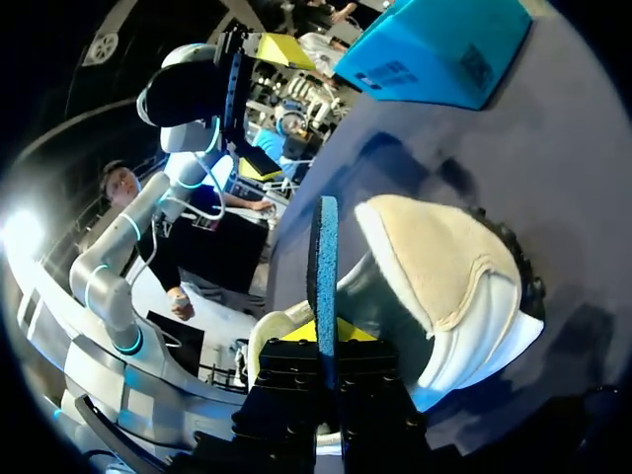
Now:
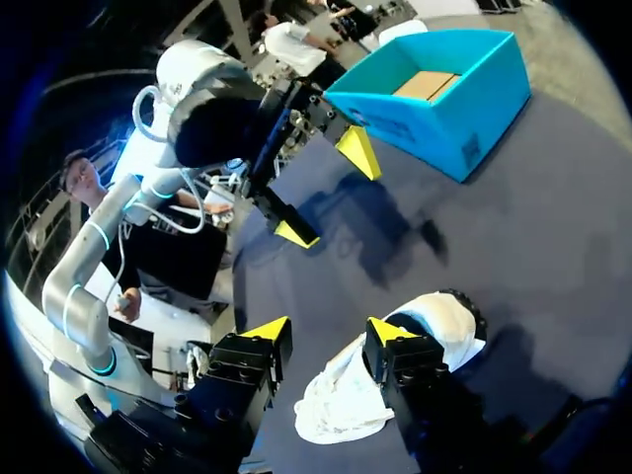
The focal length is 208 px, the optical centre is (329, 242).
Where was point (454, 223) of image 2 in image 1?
[478, 153]
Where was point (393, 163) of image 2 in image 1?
[407, 116]
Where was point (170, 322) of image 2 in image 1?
[223, 322]
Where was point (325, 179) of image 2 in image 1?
[349, 153]
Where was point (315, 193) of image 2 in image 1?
[339, 168]
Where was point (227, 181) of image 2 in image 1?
[280, 186]
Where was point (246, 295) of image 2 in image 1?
[276, 281]
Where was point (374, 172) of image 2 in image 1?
[294, 60]
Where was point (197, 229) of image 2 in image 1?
[220, 215]
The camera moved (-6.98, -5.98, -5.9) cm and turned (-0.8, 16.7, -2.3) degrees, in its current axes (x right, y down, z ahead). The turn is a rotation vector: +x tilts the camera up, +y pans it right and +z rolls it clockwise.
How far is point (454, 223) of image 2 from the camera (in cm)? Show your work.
In image 1: (478, 153)
Lens distortion: too large to triangulate
Depth by eye ≈ 24.8 cm
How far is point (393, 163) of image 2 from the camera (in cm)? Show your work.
In image 1: (407, 116)
Lens distortion: too large to triangulate
Depth by eye ≈ 37.1 cm
